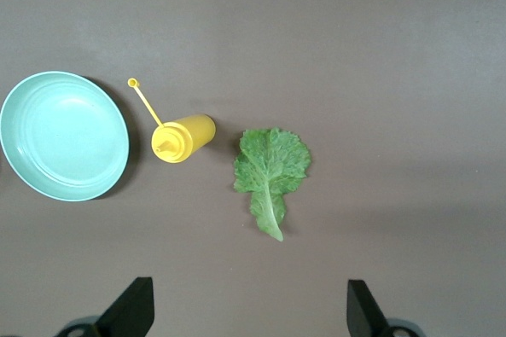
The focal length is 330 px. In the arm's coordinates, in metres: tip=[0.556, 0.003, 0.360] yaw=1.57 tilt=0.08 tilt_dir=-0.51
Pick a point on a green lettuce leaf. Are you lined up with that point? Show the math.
Green lettuce leaf: at (274, 160)
Where the gripper would land: (274, 164)
Error right in the image ≈ -0.001 m
Error up in the image ≈ 0.005 m
Image right, in the arm's axes = (cos(yaw), sin(yaw)) = (cos(1.57), sin(1.57)) = (0.001, 1.000)
Image up, in the arm's axes = (-sin(yaw), cos(yaw)) = (-1.000, 0.001)
Move = error right × image right + error up × image up = -0.001 × (0.001, 1.000) + 0.005 × (-1.000, 0.001) = (-0.005, -0.001) m
Target = tip + move = (0.556, 0.003) + (-0.005, -0.001) = (0.551, 0.002) m
Length of the move = √((-0.005)² + (-0.001)²) = 0.005 m
Lined up (within 0.02 m)? 0.005 < 0.02, so yes
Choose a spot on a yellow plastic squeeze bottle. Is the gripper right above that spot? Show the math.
Yellow plastic squeeze bottle: at (177, 139)
Where the gripper would land: (274, 164)
Error right in the image ≈ -0.103 m
Error up in the image ≈ 0.053 m
Image right, in the arm's axes = (cos(yaw), sin(yaw)) = (cos(1.57), sin(1.57)) = (0.001, 1.000)
Image up, in the arm's axes = (-sin(yaw), cos(yaw)) = (-1.000, 0.001)
Move = error right × image right + error up × image up = -0.103 × (0.001, 1.000) + 0.053 × (-1.000, 0.001) = (-0.053, -0.103) m
Target = tip + move = (0.556, 0.003) + (-0.053, -0.103) = (0.503, -0.100) m
Length of the move = √((-0.053)² + (-0.103)²) = 0.116 m
Lined up (within 0.02 m)? 0.116 ≥ 0.02, so no
